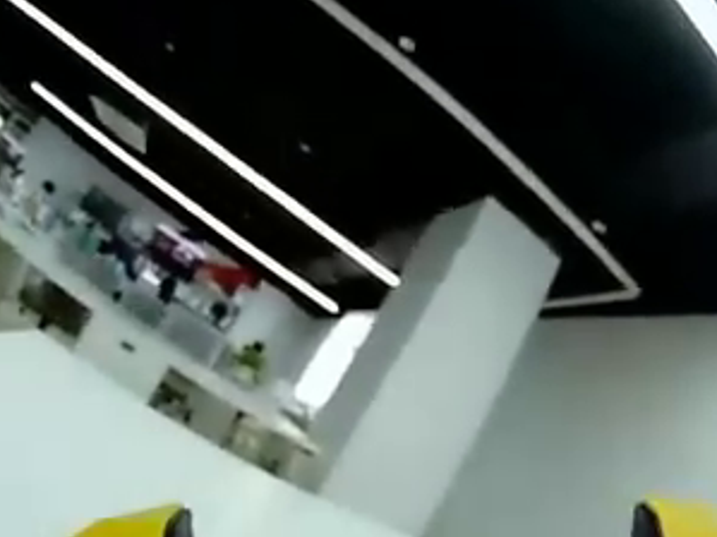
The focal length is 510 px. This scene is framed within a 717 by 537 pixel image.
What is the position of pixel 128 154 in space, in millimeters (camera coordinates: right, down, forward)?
(-2521, -1239, 5047)

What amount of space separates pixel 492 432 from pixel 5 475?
404.7 cm

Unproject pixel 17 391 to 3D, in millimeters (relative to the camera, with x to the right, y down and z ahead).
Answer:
(-374, 129, 451)

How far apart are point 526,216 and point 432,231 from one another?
705 mm

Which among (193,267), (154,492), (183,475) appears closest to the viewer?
(154,492)

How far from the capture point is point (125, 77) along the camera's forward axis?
14.079 ft

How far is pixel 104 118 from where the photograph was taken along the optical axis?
503.5cm

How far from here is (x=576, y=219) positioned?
9.626 feet

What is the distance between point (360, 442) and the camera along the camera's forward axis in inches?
107.93

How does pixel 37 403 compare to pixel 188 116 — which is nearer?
pixel 37 403

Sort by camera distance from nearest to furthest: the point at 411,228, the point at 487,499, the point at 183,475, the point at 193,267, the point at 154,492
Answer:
the point at 154,492, the point at 183,475, the point at 487,499, the point at 411,228, the point at 193,267

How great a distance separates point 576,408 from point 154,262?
13.401ft

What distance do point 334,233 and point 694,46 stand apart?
3.595 metres

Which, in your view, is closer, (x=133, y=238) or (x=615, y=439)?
(x=615, y=439)

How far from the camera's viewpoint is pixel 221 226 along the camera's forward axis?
17.036 feet

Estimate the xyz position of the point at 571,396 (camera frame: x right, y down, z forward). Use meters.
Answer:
(1.561, 0.945, 3.424)

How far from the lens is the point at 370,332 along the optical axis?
134.63 inches

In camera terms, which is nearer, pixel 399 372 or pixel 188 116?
pixel 399 372

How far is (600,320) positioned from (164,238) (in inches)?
163.70

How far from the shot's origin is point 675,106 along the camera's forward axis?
198.8cm

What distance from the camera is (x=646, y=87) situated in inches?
79.04

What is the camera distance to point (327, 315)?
5.227m

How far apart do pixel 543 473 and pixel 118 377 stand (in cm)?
275.6
